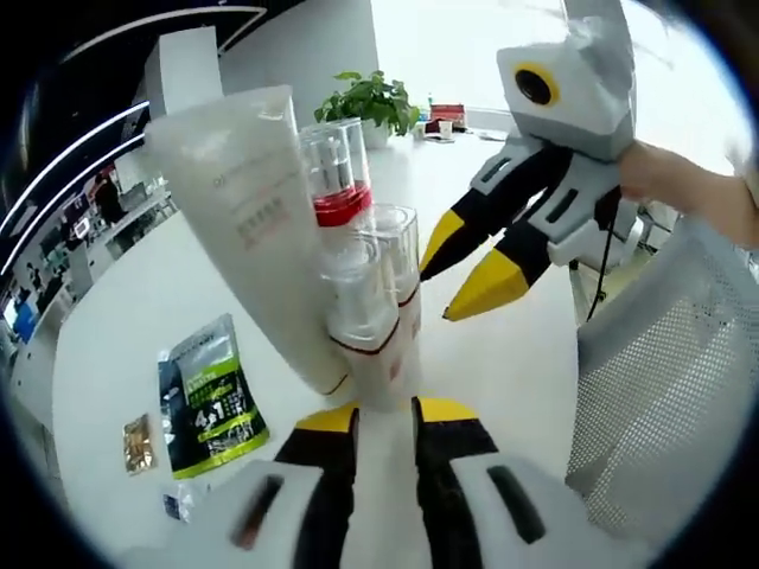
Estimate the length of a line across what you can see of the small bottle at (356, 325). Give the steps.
Physical span ≈ 3.1 cm
Edge pixels: (327, 329), (398, 320)
Apparent span = √((398 − 327)² + (329 − 320)²) = 72 px
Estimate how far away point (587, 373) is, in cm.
15.6
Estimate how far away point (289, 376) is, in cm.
18.6
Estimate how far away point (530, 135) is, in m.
0.125
